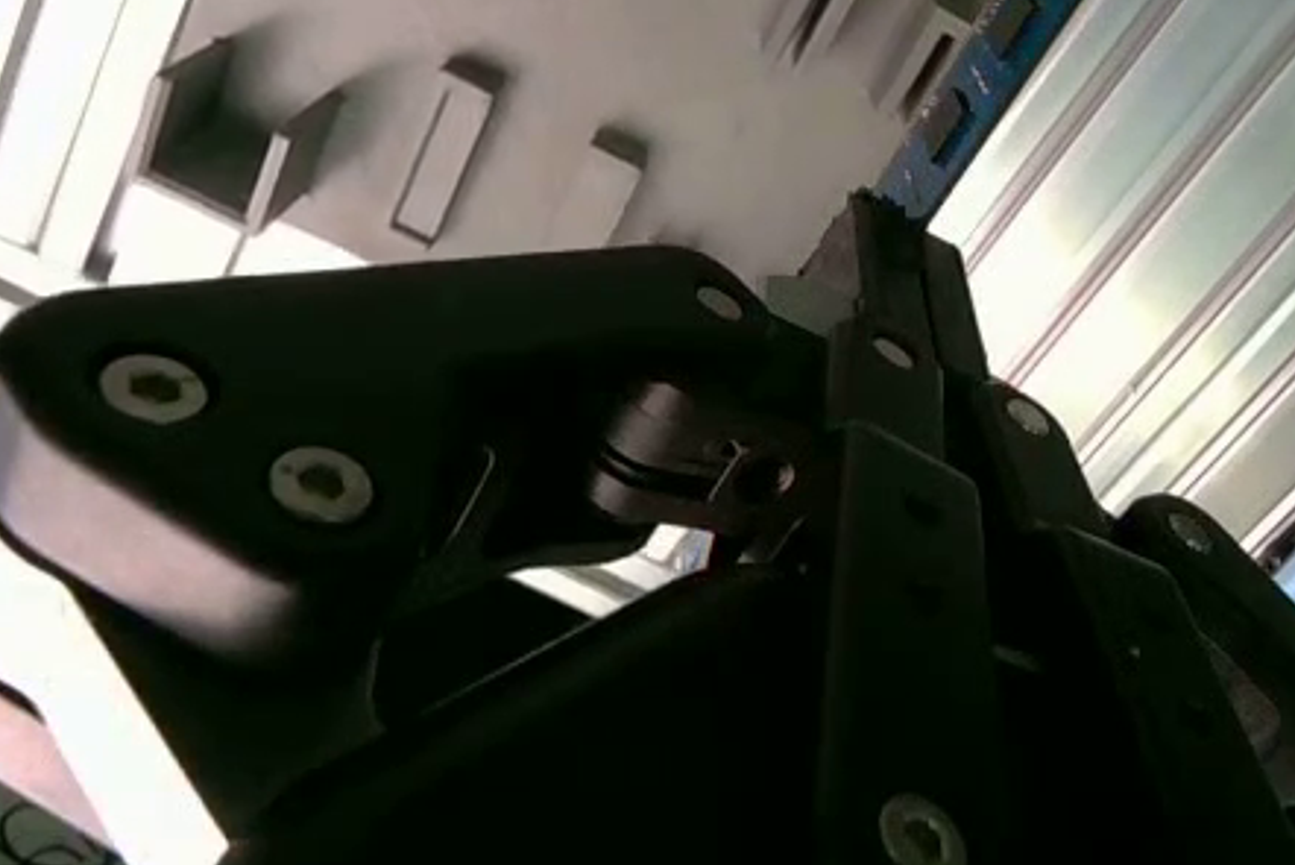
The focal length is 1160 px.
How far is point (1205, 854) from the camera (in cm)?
7.2
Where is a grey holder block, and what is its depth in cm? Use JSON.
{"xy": [241, 165], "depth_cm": 34.0}
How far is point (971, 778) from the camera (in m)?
0.071
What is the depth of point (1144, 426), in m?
0.406
